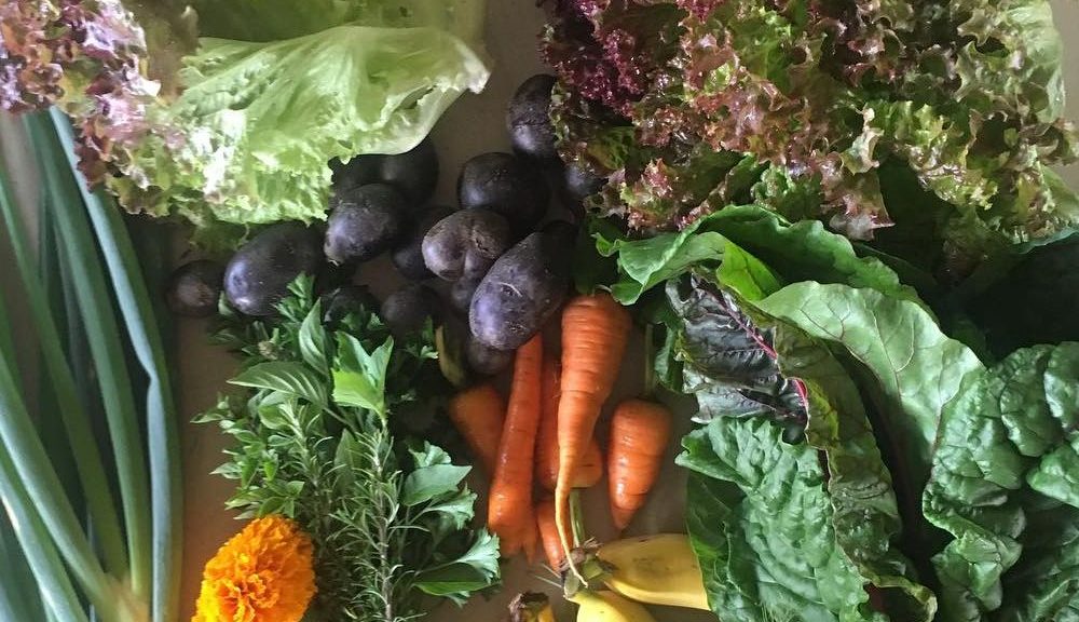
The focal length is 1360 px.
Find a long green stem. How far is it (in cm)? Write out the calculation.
Pixel: (105, 355)
Edges: (46, 119), (147, 595)
Apparent size = √((147 - 46)² + (595 - 119)²) = 487 px
Real size ≈ 28.5 cm
Distance = focal length × real size / apparent size = 1360 × 28.5 / 487 = 79.6 cm
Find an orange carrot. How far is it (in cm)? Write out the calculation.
Pixel: (585, 386)
Edges: (572, 569), (602, 293)
Apparent size = √((602 - 572)² + (569 - 293)²) = 278 px
Real size ≈ 16.9 cm
Distance = focal length × real size / apparent size = 1360 × 16.9 / 278 = 82.7 cm
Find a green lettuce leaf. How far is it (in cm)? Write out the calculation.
Pixel: (290, 119)
Edges: (112, 187), (472, 51)
Apparent size = √((472 - 112)² + (187 - 51)²) = 385 px
Real size ≈ 21.3 cm
Distance = focal length × real size / apparent size = 1360 × 21.3 / 385 = 75.2 cm
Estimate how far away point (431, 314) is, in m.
0.830
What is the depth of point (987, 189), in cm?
68.6
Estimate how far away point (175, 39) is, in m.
0.693
